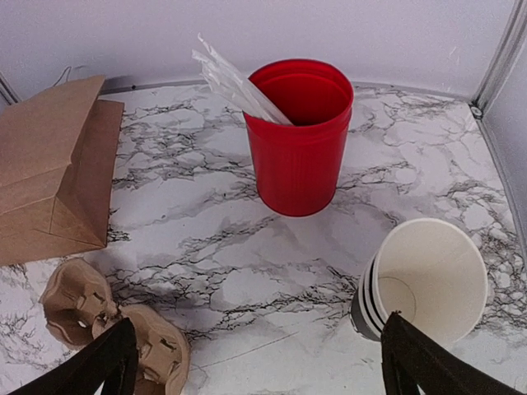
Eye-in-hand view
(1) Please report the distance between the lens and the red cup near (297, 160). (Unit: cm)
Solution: 25.3
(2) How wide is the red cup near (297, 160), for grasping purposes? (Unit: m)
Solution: 0.091
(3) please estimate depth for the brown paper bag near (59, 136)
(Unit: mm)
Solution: 327
